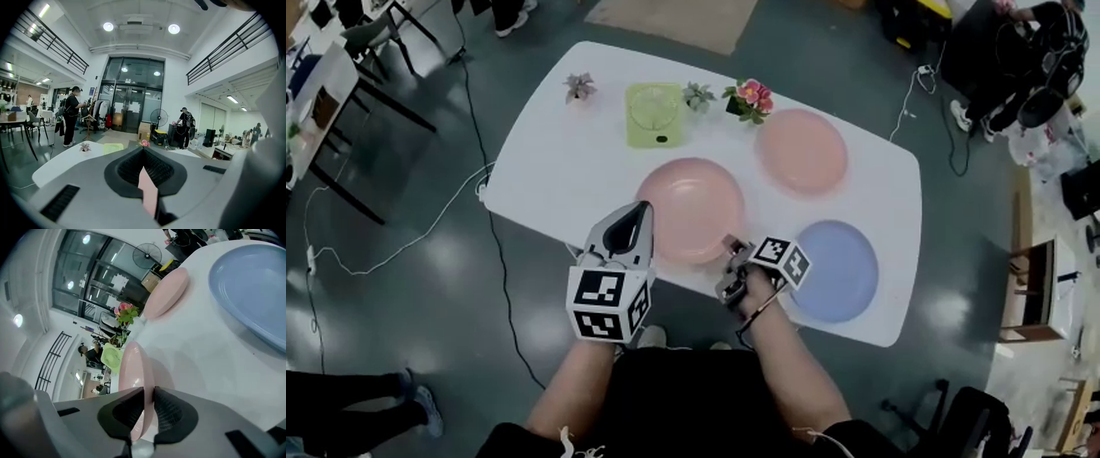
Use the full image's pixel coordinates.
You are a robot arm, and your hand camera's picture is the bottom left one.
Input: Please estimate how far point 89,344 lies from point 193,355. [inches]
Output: It comes to 222.4 inches.
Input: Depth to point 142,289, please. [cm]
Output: Estimated at 279.3 centimeters.
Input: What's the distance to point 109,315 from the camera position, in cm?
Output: About 330.0 centimeters.
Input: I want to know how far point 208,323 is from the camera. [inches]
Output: The camera is 5.6 inches from point 208,323.
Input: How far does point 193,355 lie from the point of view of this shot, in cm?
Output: Approximately 14.8 centimeters.
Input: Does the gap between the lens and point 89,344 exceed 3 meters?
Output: Yes
